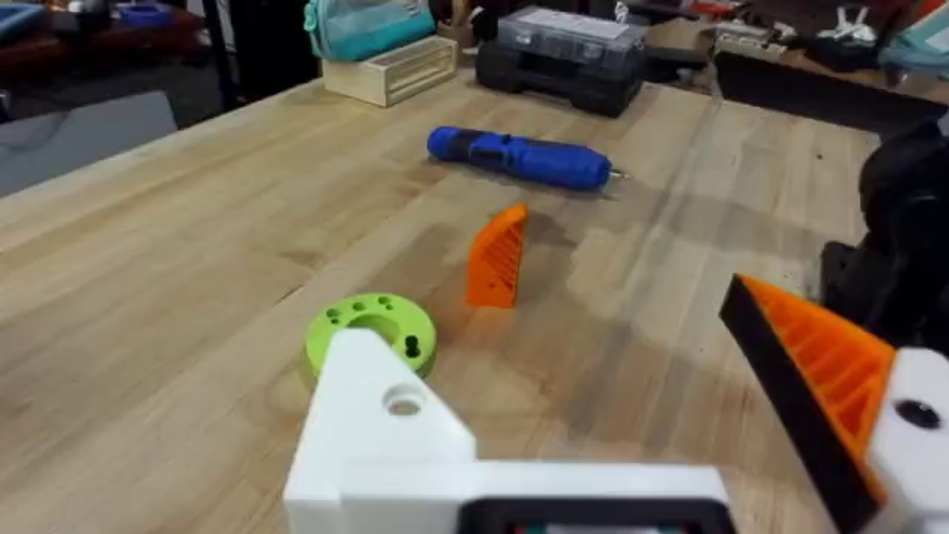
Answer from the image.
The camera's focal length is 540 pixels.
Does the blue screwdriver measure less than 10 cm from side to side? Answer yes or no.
Yes.
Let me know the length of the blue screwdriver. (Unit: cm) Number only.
23.0
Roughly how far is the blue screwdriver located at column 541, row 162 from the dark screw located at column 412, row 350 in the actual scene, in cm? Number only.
29.6
